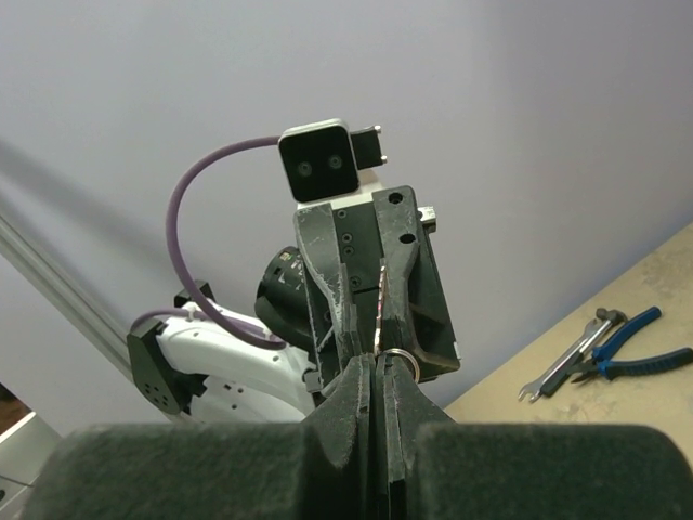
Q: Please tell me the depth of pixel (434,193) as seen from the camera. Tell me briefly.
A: That's 72 centimeters.
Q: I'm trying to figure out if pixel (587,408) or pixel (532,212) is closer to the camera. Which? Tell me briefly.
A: Pixel (587,408), by the look of it.
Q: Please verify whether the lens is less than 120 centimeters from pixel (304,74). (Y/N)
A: Y.
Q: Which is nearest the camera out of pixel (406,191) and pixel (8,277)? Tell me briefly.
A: Pixel (406,191) is the nearer one.
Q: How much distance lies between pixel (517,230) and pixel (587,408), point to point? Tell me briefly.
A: Estimated: 30 centimeters.
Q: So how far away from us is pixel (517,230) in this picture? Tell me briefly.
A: Somewhere near 74 centimeters.
